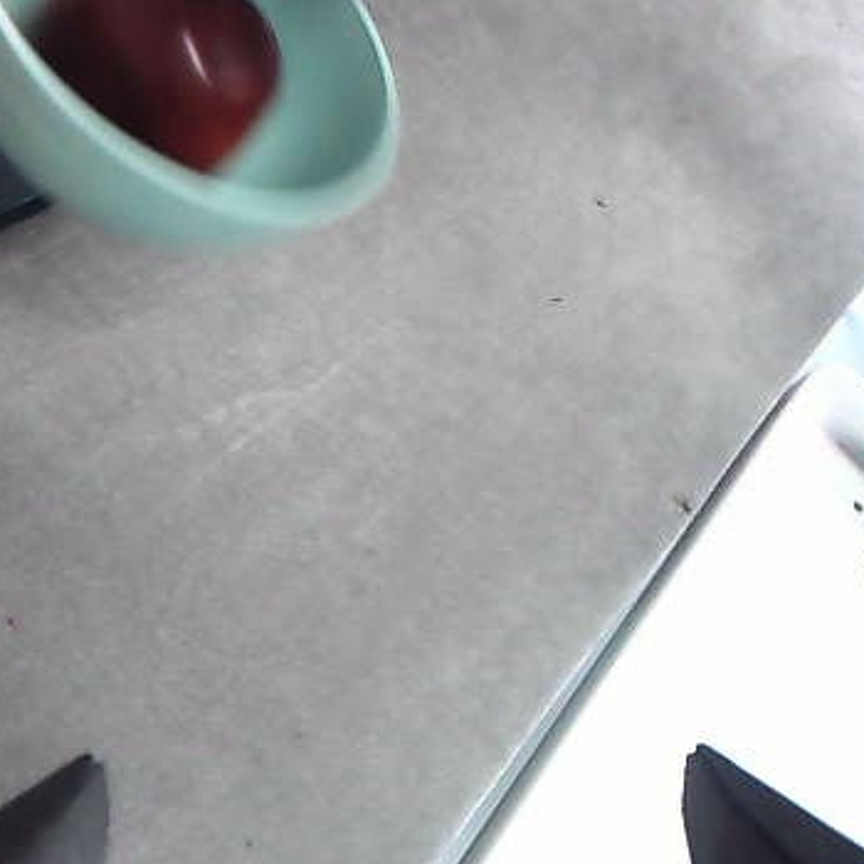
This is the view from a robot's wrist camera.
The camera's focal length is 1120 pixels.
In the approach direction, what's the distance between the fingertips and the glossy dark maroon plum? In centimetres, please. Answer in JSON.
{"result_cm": 24.2}
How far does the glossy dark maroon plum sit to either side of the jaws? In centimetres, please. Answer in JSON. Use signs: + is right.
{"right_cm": -7.1}
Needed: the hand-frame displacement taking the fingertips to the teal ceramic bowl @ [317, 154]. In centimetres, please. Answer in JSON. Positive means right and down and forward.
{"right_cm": -2.8, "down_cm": -5.3, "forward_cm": 27.6}
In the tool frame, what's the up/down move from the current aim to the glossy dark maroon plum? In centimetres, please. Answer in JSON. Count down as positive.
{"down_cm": -8.6}
